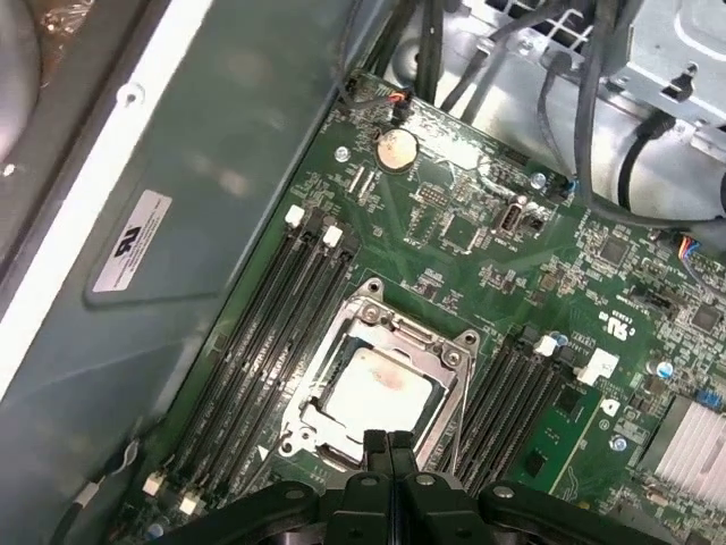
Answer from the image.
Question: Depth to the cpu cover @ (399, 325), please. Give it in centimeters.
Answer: Looks like 22.3 cm.

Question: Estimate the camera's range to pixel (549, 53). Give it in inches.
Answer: Approximately 9.4 in.

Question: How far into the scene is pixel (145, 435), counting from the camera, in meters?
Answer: Estimated at 0.226 m.

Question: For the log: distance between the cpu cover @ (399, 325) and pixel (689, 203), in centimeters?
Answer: That's roughly 17.2 cm.

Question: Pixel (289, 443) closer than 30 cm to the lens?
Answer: Yes

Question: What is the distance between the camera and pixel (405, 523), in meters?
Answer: Close to 0.110 m.

